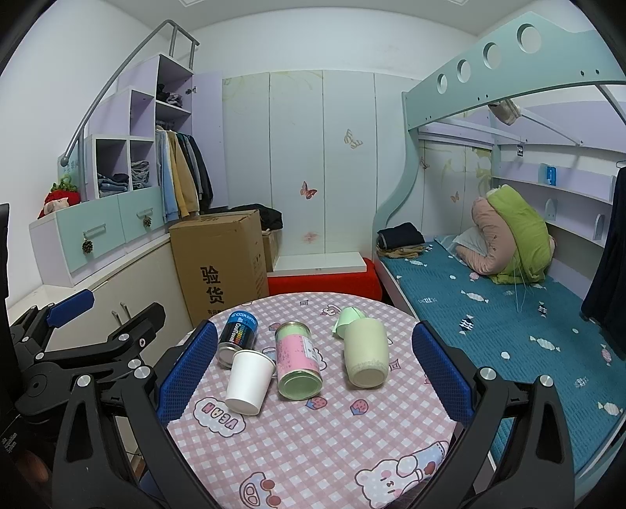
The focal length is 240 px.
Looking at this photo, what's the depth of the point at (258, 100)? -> 150.8 cm
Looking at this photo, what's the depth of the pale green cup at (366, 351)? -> 33.9 cm
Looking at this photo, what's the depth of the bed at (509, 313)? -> 84.4 cm
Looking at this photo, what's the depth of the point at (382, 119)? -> 155.2 cm
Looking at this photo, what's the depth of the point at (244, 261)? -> 115.5 cm
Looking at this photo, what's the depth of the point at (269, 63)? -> 140.4 cm
